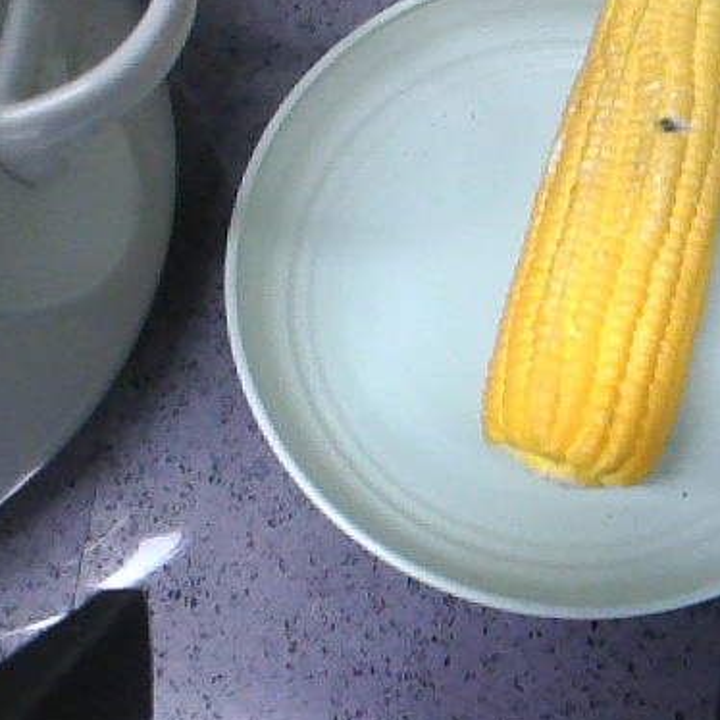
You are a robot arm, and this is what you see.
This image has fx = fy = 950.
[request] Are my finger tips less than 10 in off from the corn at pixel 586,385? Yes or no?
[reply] yes
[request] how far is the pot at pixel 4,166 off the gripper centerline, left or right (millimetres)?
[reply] 85 mm to the left
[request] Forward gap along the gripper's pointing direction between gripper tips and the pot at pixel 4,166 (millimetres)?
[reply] 91 mm
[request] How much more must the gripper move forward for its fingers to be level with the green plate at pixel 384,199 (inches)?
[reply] 8 in
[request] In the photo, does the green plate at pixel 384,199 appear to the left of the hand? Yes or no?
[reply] yes
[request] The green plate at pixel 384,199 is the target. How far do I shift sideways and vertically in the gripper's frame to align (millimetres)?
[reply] 18 mm to the left, 30 mm up
